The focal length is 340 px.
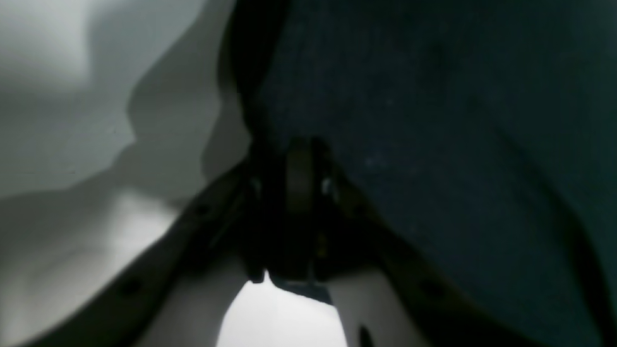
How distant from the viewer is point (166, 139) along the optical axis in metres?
0.115

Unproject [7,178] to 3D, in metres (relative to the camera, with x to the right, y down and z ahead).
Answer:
(-0.088, 0.002, 0.093)

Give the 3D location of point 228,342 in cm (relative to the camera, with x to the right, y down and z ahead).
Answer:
(-3.3, 6.8, 13.9)

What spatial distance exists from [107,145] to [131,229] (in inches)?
1.14

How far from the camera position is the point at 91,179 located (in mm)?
104

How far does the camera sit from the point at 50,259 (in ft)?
0.335

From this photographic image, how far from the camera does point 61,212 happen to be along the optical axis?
102 millimetres

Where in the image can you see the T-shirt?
(442, 121)

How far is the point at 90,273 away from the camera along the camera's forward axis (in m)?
0.108

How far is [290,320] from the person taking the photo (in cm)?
15.0

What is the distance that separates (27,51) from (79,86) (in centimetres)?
1.6

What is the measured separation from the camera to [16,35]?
0.293ft

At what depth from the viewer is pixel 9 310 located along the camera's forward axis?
9.9cm
